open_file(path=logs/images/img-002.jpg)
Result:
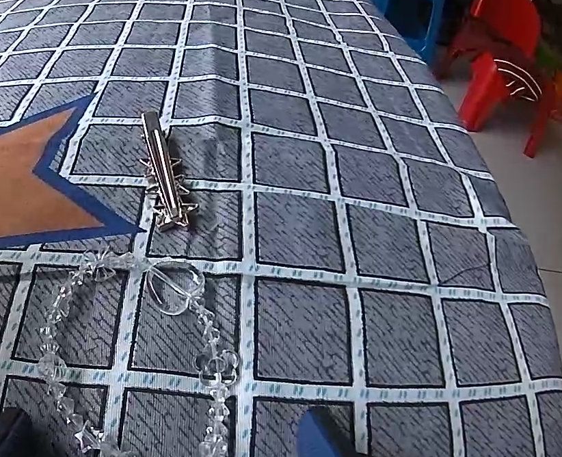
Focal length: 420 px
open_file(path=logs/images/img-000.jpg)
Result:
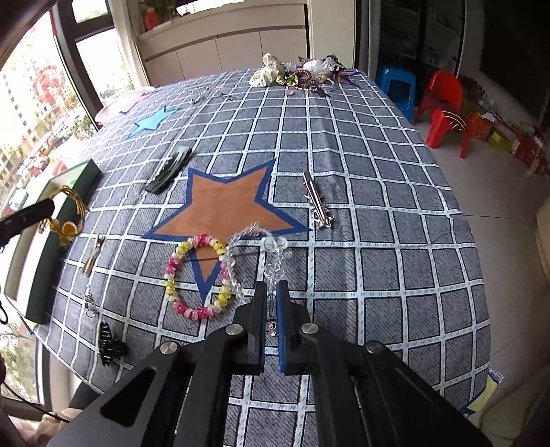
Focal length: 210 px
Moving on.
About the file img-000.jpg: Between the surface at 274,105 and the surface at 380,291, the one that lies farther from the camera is the surface at 274,105.
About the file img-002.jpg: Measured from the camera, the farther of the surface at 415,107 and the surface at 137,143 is the surface at 415,107.
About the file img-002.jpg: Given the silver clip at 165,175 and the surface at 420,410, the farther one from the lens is the silver clip at 165,175.
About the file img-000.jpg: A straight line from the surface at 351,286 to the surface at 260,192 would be 0.123 m long.
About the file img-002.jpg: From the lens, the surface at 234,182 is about 0.177 m away.
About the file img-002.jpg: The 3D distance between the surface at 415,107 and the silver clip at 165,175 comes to 0.180 m.
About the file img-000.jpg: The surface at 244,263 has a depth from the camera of 0.170 m.
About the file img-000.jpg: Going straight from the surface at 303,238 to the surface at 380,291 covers 0.077 m.
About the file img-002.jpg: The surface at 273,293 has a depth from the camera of 0.145 m.
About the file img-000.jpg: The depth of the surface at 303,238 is 0.175 m.
